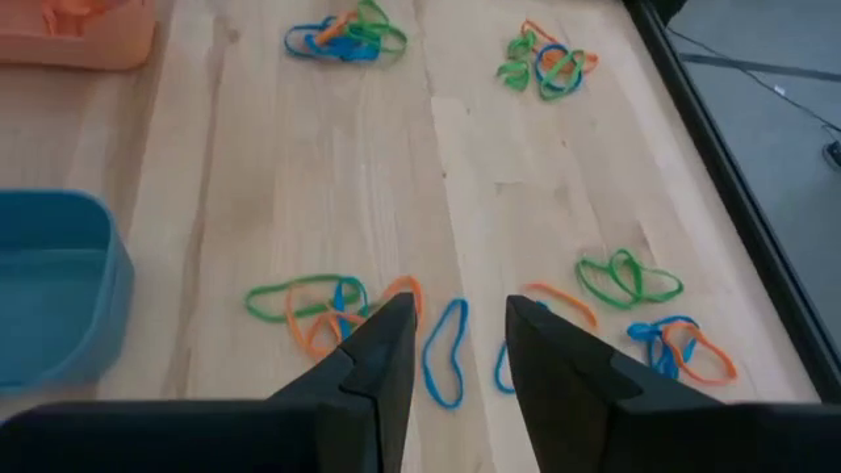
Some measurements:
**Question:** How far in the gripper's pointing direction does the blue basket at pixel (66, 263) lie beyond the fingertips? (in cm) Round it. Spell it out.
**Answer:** Fifteen centimetres

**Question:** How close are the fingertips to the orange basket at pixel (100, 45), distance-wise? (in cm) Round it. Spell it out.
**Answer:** Thirty-six centimetres

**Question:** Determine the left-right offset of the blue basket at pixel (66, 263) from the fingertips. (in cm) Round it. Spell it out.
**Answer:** Left twenty-four centimetres

